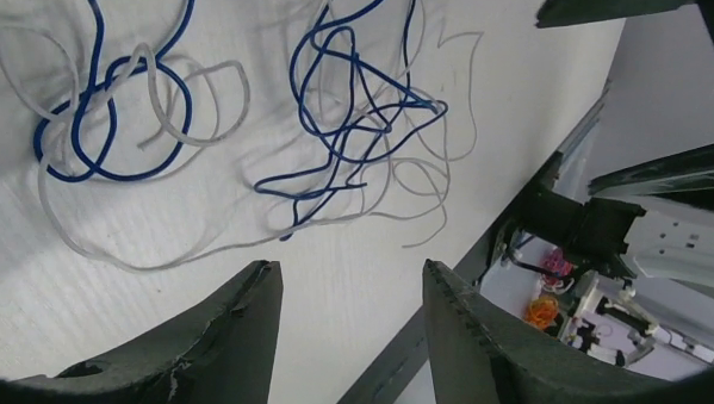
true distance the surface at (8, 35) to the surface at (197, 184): 8.3 centimetres
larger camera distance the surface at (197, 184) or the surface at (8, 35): the surface at (197, 184)
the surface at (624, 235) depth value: 58.0 centimetres
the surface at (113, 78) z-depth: 15.4 centimetres
